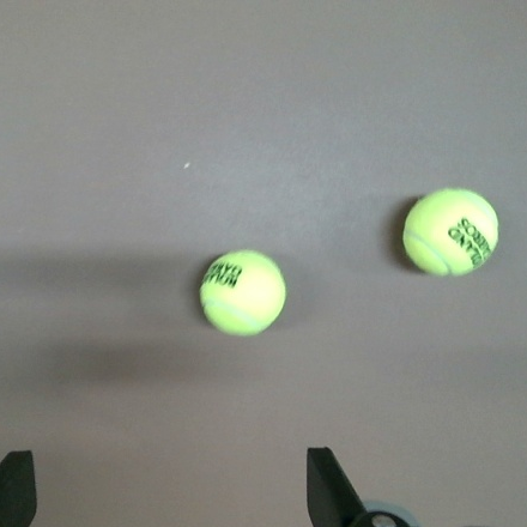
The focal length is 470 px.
Please report the distance between the lens and the tennis ball. I need it in centimetres.
about 35.0cm
Exceeds 10cm in width: the tennis ball?
no
